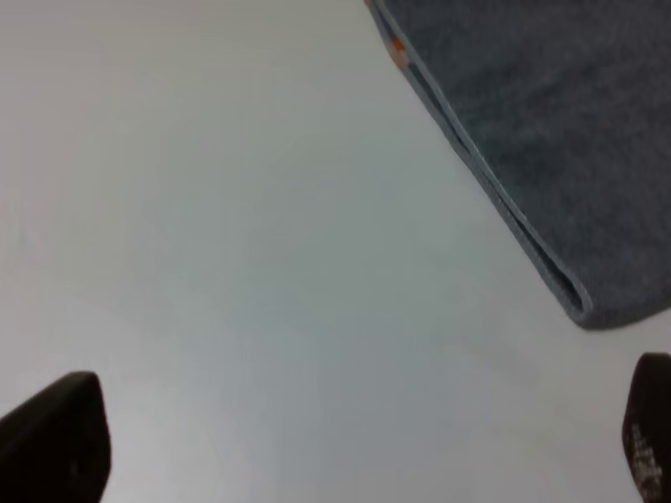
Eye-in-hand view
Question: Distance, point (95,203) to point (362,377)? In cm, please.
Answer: Around 21.9 centimeters.

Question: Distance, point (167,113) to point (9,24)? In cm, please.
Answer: Around 17.7 centimeters.

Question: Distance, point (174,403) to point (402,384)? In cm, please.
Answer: Around 12.7 centimeters.

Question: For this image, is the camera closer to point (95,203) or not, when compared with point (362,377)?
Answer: No.

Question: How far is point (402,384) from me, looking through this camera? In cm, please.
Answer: Around 35.9 centimeters.

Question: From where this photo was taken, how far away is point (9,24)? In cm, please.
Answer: Around 53.1 centimeters.

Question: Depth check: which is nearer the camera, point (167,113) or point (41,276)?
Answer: Point (41,276).

